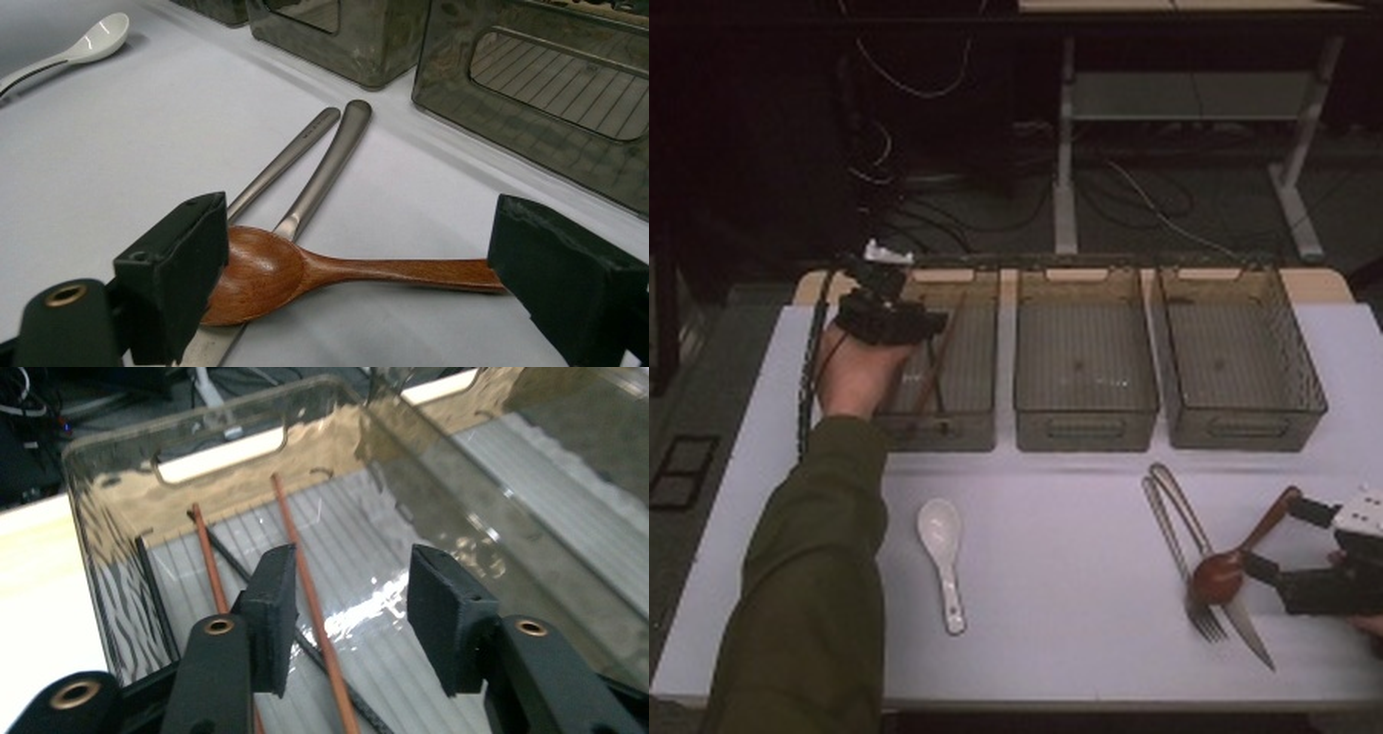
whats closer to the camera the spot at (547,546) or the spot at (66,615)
Between the spot at (66,615) and the spot at (547,546), the nearer to the camera turns out to be the spot at (547,546).
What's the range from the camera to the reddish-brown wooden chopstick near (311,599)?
From the lens, the reddish-brown wooden chopstick near (311,599) is about 20.3 cm away.
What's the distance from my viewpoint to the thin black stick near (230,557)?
The camera's distance to the thin black stick near (230,557) comes out to 21.5 cm.
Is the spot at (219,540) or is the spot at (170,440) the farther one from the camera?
In terms of distance to the camera, between the spot at (219,540) and the spot at (170,440) the larger belongs to the spot at (219,540).
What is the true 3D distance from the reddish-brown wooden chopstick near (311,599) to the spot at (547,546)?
The segment joining the reddish-brown wooden chopstick near (311,599) and the spot at (547,546) has a length of 12.5 cm.
